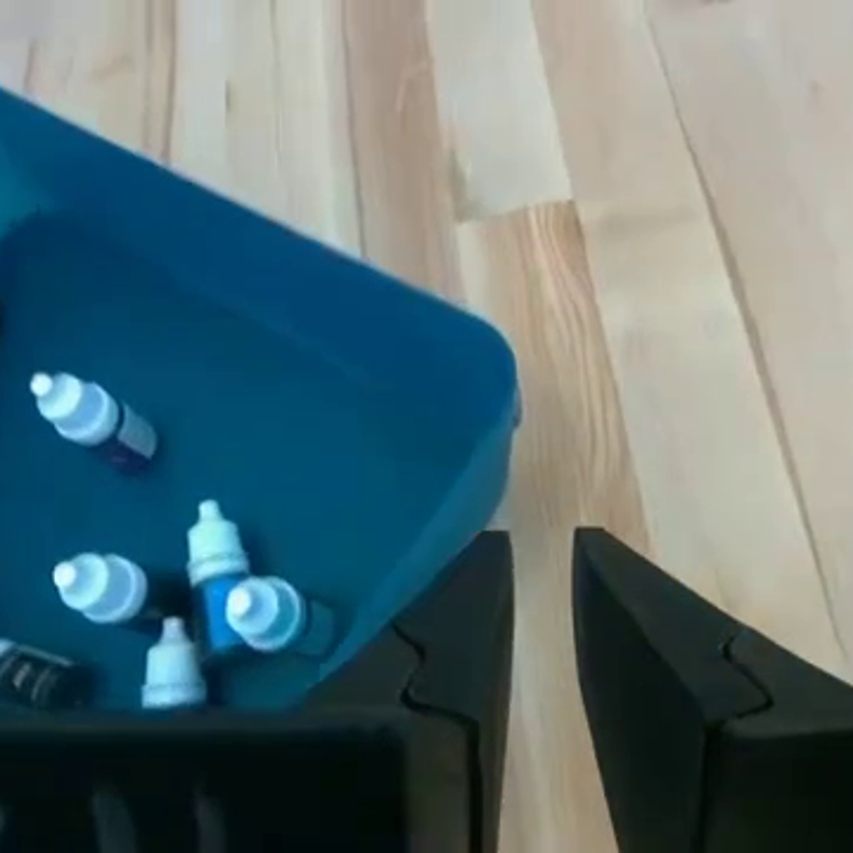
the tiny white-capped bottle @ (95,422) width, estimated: 18 millimetres
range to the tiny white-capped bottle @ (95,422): 229 millimetres
